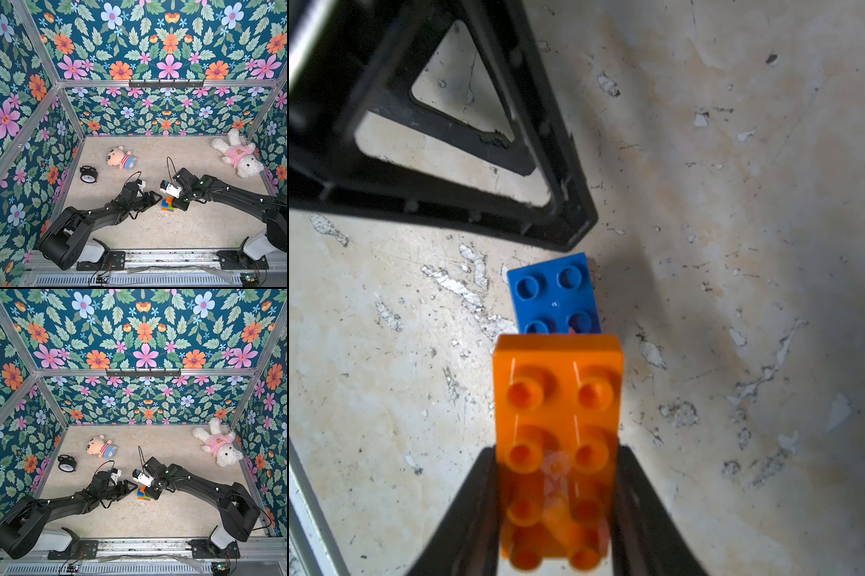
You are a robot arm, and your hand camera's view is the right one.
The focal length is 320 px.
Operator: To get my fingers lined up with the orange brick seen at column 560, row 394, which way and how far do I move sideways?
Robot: 0.3 cm to the right
